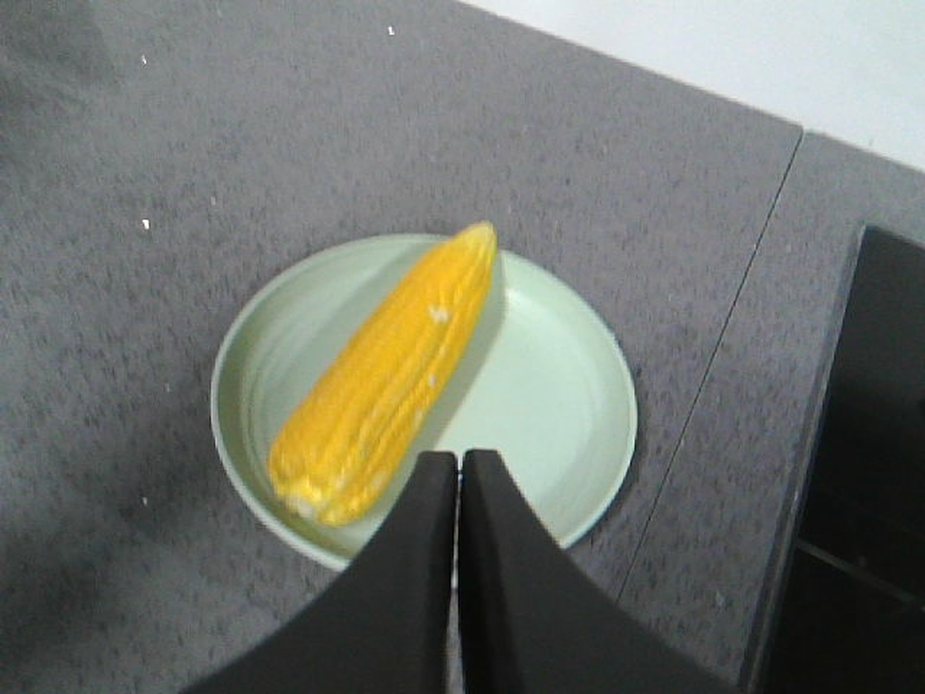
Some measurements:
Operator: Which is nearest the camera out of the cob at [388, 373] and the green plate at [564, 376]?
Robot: The cob.
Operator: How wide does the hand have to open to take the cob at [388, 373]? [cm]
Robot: ~4.7 cm.
